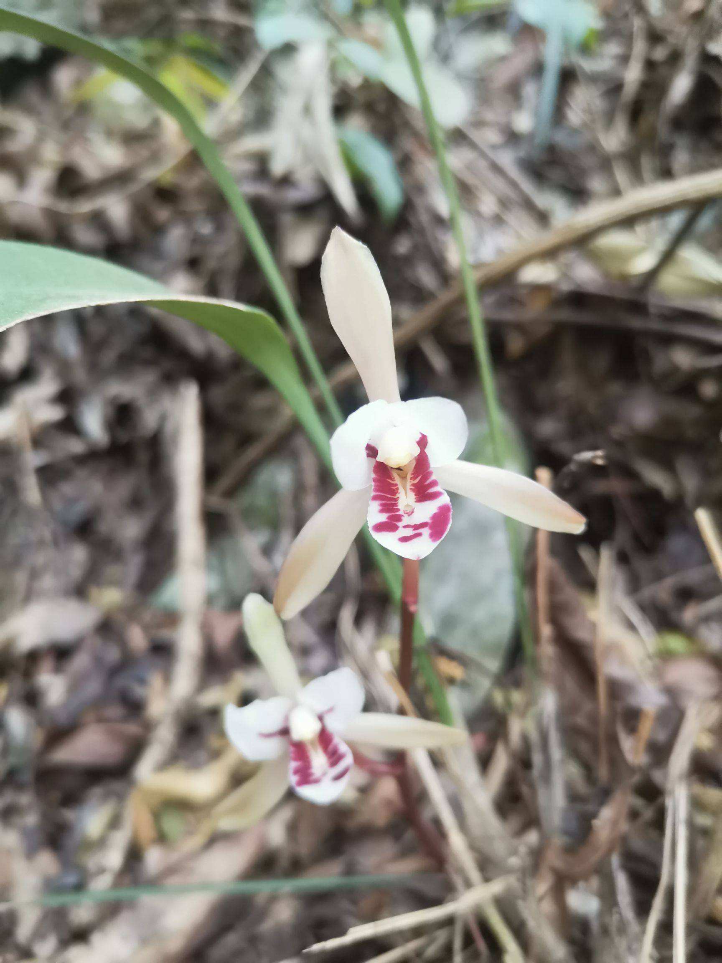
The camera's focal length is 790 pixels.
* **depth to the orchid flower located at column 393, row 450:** 4.2 inches
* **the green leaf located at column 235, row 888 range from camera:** 4.7 inches
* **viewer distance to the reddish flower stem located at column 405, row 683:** 4.9 inches
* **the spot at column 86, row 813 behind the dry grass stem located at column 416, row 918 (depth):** 2.2 inches
